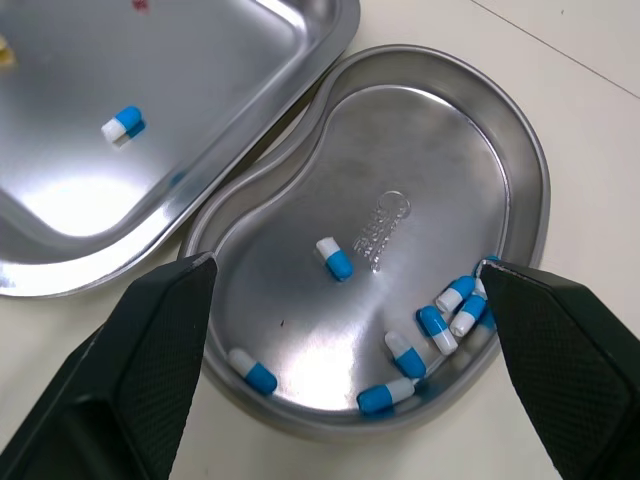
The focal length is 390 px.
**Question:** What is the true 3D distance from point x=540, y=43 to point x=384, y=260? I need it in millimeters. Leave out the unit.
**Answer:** 182

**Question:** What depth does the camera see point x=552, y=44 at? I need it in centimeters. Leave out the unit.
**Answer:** 24

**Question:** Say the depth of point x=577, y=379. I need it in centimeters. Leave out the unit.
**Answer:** 7

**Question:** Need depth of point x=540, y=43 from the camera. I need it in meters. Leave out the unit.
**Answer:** 0.24

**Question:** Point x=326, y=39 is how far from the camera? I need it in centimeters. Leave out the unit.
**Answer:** 18

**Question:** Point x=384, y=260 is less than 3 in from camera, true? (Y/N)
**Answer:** N

